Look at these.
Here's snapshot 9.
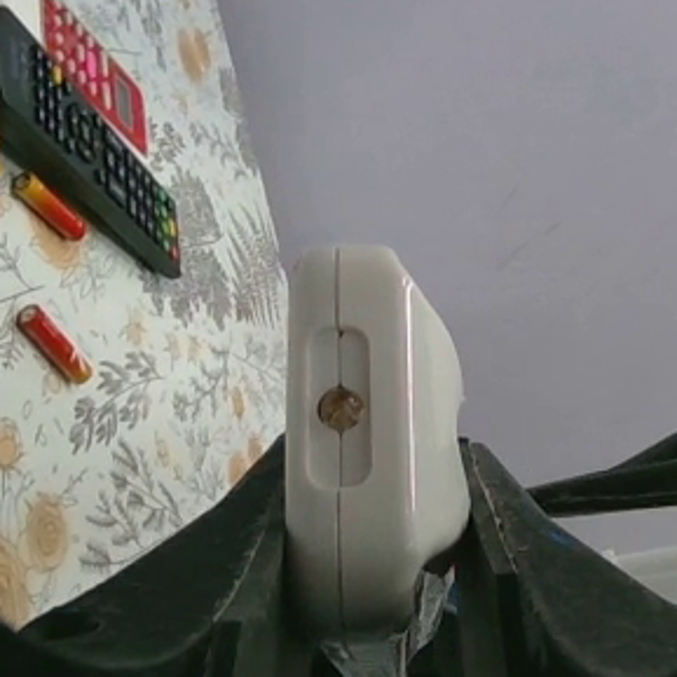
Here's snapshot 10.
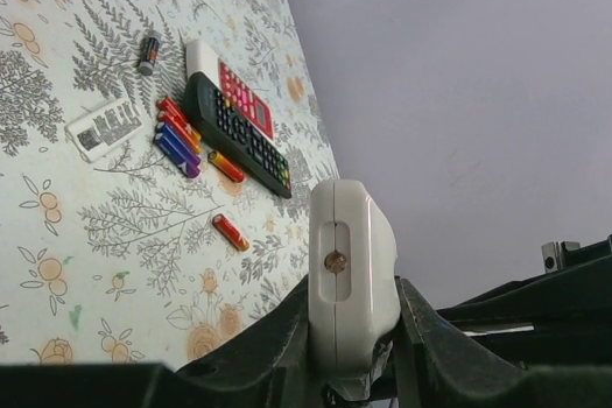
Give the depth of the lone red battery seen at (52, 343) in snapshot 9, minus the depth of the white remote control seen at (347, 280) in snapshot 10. 26.9 centimeters
